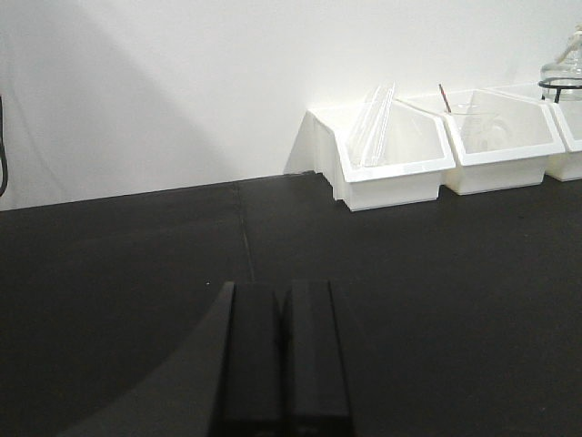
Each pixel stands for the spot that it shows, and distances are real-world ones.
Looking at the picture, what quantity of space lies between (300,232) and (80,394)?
0.320m

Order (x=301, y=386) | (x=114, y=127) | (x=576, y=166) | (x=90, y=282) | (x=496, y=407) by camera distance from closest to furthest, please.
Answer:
(x=301, y=386) → (x=496, y=407) → (x=90, y=282) → (x=576, y=166) → (x=114, y=127)

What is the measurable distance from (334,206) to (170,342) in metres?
0.333

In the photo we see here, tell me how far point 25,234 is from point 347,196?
0.474 meters

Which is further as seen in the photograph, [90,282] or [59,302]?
[90,282]

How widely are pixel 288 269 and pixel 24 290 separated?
0.986 ft

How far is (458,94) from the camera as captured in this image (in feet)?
2.669

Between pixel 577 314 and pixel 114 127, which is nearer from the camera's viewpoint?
pixel 577 314

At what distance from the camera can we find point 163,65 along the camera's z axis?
0.727 meters

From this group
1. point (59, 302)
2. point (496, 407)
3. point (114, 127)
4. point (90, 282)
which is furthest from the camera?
point (114, 127)

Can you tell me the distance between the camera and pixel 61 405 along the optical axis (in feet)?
1.131

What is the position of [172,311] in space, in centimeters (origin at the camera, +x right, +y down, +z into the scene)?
(-10.8, 11.4, 45.0)

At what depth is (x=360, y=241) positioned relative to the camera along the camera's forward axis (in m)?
0.552

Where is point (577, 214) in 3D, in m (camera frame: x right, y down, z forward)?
(0.374, 0.021, 0.569)

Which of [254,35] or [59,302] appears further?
[254,35]

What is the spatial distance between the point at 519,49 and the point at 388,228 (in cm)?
47.8

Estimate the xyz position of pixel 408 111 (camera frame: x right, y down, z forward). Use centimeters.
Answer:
(20.2, -13.6, 71.1)

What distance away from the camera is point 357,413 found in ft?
0.228

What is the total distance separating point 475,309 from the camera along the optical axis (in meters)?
0.414

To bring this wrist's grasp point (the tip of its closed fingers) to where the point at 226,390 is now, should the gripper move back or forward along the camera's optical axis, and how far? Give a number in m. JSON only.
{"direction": "back", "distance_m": 0.043}

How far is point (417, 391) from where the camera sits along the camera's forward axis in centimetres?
33.1

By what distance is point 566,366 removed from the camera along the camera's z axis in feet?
1.119

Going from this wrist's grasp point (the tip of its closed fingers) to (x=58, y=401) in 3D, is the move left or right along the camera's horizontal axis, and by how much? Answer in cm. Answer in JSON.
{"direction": "left", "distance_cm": 17.1}

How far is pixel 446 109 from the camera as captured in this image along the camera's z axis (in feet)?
2.630

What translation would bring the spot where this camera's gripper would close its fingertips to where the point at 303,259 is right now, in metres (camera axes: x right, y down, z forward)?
(0.026, 0.042, 0.405)

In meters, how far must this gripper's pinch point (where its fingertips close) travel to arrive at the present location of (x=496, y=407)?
0.269

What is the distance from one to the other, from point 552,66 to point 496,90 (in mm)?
103
